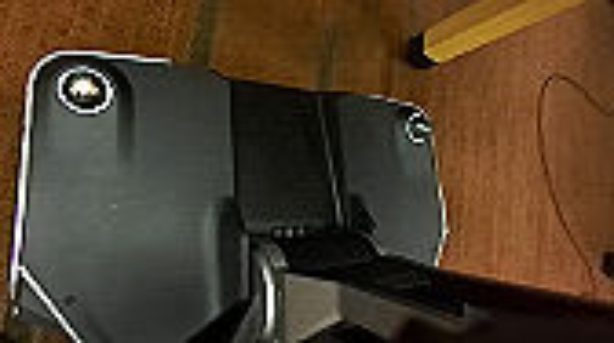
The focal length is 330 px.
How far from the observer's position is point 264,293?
36.6 centimetres

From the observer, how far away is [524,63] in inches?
55.87

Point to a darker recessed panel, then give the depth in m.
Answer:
[283, 158], 0.536 m

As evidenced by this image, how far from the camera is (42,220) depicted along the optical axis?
350 mm

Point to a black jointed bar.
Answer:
(385, 275)

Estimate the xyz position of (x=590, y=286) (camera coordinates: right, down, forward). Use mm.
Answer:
(1266, 514, 1476)

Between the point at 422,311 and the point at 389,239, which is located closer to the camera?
the point at 422,311

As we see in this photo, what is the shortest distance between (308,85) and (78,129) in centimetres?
59.0

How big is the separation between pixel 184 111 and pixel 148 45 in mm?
369

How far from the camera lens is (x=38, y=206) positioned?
0.352 metres

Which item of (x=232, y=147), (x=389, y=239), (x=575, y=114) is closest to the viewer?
(x=232, y=147)

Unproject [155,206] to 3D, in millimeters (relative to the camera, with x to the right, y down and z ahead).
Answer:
(-183, 42, 401)

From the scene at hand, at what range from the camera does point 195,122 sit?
0.443 m

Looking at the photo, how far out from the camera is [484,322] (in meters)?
0.192

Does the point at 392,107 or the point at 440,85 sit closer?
the point at 392,107

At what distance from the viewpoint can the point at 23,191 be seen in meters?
0.349

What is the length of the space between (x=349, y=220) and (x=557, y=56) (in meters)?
1.644

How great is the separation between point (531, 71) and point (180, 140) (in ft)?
5.173

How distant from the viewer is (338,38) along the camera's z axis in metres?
0.935
